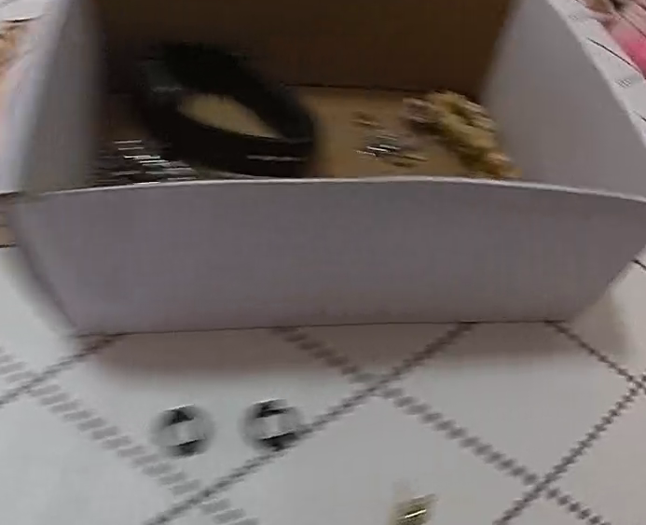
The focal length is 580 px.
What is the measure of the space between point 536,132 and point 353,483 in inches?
5.81

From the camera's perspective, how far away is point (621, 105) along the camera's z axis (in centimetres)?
16.3

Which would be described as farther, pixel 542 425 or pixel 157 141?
pixel 157 141

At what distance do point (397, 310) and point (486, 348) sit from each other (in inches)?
1.45

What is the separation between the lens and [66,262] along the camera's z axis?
0.431 ft

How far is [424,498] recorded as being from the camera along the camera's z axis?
15.6cm

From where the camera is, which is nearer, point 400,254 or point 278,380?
point 400,254

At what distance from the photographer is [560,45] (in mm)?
190

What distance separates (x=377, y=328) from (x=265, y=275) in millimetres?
50

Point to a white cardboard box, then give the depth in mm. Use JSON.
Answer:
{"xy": [331, 259], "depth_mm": 147}

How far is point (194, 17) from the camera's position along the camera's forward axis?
20.5cm

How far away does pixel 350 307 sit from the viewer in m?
0.171

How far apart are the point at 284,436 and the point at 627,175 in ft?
0.441

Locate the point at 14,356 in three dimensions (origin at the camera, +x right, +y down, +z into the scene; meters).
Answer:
(-0.096, 0.027, 0.159)

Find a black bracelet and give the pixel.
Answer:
(224,110)

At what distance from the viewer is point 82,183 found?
0.582 feet

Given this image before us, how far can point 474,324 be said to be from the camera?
0.630 ft

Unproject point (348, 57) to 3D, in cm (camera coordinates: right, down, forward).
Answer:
(1.3, -8.6, 22.9)

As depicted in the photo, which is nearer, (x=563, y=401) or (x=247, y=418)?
(x=247, y=418)
